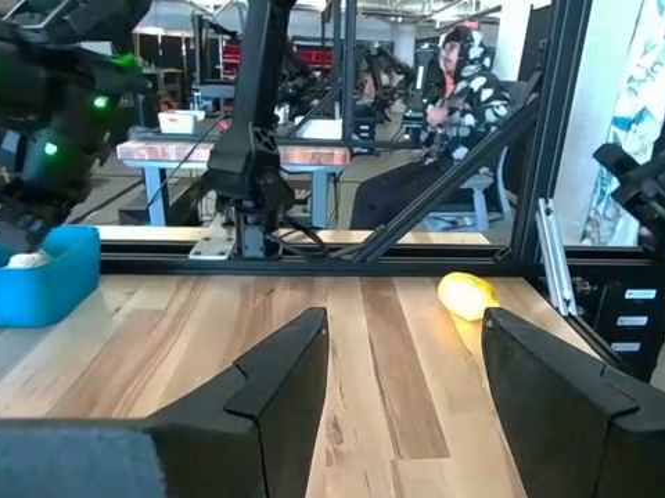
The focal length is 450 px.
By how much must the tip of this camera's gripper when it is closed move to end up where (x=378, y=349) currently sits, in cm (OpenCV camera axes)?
(2.5, 7.5, 31.5)

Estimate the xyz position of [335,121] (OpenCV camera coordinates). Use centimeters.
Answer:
(1.7, -49.3, 173.7)

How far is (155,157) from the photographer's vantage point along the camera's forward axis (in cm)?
156.1

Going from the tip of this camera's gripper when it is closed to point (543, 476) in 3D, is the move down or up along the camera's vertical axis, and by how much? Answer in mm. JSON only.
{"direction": "down", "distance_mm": 19}

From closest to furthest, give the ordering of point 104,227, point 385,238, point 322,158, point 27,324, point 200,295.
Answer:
point 27,324 < point 200,295 < point 385,238 < point 104,227 < point 322,158

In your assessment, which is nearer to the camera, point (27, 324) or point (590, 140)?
point (27, 324)

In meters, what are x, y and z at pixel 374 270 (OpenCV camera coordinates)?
(0.055, 0.027, 0.572)

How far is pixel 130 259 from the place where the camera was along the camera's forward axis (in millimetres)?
570

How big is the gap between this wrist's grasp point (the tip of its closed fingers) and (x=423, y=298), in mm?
421

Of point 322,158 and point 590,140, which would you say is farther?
point 590,140

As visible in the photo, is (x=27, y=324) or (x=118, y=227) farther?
(x=118, y=227)

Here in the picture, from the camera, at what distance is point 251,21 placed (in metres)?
0.528

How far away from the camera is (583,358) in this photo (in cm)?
7.2

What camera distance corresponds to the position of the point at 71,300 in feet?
1.584

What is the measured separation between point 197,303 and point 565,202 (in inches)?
111.66

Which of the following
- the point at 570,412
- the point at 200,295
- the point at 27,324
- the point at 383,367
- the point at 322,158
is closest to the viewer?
the point at 570,412

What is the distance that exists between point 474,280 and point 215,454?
455 millimetres

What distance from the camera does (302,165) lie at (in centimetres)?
158.9

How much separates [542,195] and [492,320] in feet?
1.650

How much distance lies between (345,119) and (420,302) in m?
1.289

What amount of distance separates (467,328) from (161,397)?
291 millimetres

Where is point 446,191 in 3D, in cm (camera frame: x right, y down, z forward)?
(14.3, -7.2, 54.9)

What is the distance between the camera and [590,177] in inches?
102.91

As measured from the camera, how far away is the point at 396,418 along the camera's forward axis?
1.100 ft

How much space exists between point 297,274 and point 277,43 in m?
0.279

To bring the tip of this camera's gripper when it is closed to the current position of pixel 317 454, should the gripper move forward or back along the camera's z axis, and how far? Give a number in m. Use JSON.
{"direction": "forward", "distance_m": 0.197}

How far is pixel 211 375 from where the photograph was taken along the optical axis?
387 millimetres
